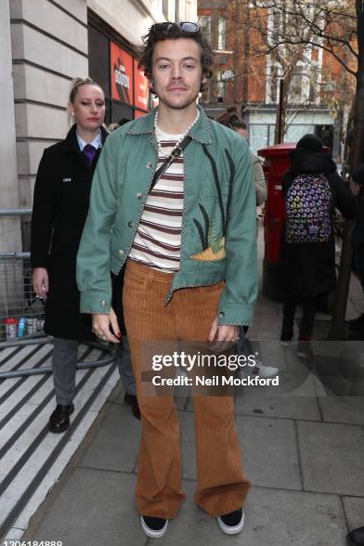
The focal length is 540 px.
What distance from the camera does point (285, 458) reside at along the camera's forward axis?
125 inches

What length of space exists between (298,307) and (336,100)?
25006 mm

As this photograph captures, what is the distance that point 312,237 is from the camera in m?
4.42

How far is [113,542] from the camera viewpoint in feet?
8.17

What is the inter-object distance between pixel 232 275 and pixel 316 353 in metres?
2.82

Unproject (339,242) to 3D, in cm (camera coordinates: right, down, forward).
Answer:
(317, -61, 1078)

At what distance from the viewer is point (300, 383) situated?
4.20 m

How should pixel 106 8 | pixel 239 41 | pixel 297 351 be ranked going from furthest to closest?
pixel 239 41
pixel 106 8
pixel 297 351

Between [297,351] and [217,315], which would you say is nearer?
[217,315]

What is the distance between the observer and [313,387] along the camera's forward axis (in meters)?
4.13

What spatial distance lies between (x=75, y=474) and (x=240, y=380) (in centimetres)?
129

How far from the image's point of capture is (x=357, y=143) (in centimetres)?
473

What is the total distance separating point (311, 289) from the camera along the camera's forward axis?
4.51 meters

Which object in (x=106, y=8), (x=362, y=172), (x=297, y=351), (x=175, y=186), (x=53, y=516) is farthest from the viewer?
(x=106, y=8)

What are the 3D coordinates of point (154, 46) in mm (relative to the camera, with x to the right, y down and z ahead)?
(-112, -927, 2201)

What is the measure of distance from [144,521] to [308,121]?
34.1 metres

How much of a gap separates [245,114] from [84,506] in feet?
111

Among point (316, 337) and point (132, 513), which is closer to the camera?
point (132, 513)

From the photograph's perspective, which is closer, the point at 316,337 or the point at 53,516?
the point at 53,516

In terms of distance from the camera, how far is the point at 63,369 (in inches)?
138

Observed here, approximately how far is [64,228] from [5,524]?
1.66m

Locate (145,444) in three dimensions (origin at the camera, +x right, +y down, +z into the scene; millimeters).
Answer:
(-174, 814, 2548)

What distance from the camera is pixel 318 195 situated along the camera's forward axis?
4.33 meters
